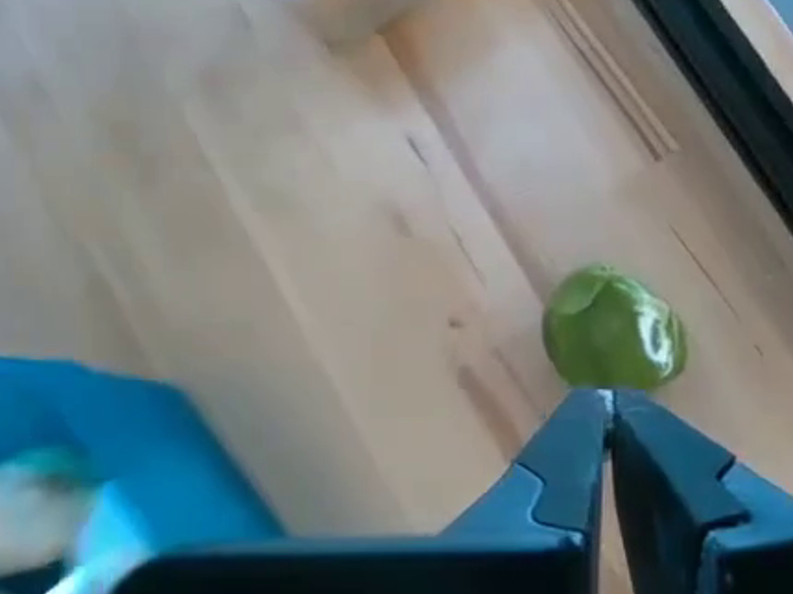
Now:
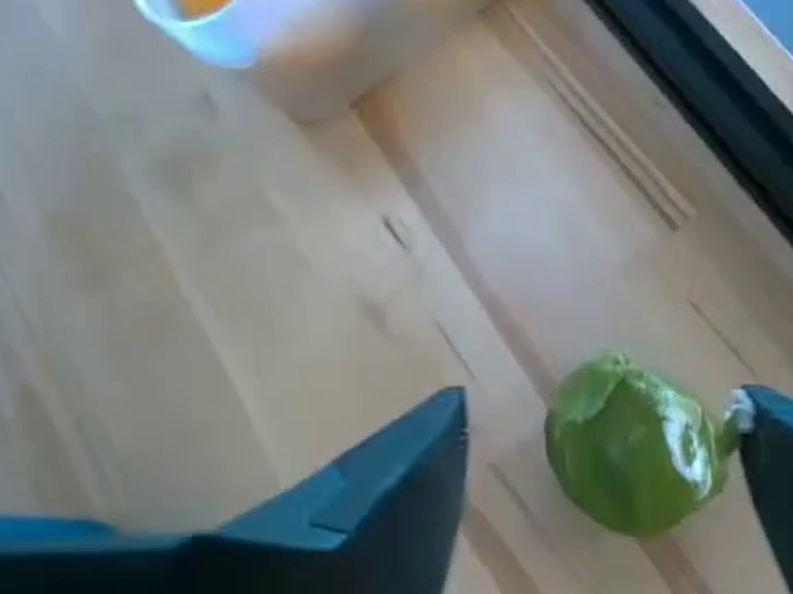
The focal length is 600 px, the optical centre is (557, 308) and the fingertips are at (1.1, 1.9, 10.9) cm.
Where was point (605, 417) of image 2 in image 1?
[591, 311]
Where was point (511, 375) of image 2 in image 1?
[513, 276]
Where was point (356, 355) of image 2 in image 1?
[381, 253]
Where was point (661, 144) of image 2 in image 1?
[653, 86]
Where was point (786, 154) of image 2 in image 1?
[759, 105]
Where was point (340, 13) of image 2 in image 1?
out of view
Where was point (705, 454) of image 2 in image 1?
[669, 343]
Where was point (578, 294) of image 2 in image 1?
[573, 211]
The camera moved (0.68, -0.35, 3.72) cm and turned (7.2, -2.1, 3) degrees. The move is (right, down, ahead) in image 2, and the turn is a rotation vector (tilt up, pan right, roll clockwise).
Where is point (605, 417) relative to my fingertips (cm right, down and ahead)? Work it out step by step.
Match in image 1: (591, 311)
Lens distortion: small
With the camera's turn undone = (591, 311) rotated by (-7.2, 2.1, -3) degrees = (616, 385)
Parallax in y = 385 - 417 = -32 px
Pixels from centre = 385 - 308 = 77 px
Depth = (focal length × move down - pixels from centre × move ahead) / parallax = (600 × (-0.35) - 77 × 3.72) / (-32) = (-210 - 286.44) / (-32) = -496.44 / (-32) = 15.5 cm
Right of the camera = (x - centre x) × depth / focal length = (605 - 557) × 15.5 / 600 = 1.2 cm
Down from the camera = (y - centre y) × depth / focal length = (417 - 308) × 15.5 / 600 = 2.8 cm
Offset = (right, down, depth) - fingertips = (1.2, 2.8, 15.5) - (1.1, 1.9, 10.9) = (0.1, 0.9, 4.6) cm
Between the fingers? no
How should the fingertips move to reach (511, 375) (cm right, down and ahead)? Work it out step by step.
Match in image 1: (513, 276)
Lens distortion: small
With the camera's turn undone = (513, 276) rotated by (-7.2, 2.1, -3) degrees = (535, 353)
Parallax in x = 535 - 511 = 24 px
Pixels from centre = 535 - 557 = -22 px
Depth = (focal length × move right - pixels from centre × move ahead) / parallax = (600 × 0.68 - (-22) × 3.72) / 24 = (408 - (-81.84)) / 24 = 489.84 / 24 = 20.4 cm
Right of the camera = (x - centre x) × depth / focal length = (511 - 557) × 20.4 / 600 = -1.6 cm
Down from the camera = (y - centre y) × depth / focal length = (375 - 308) × 20.4 / 600 = 2.3 cm
Offset = (right, down, depth) - fingertips = (-1.6, 2.3, 20.4) - (1.1, 1.9, 10.9) = (-2.7, 0.4, 9.5) cm
Between the fingers? no
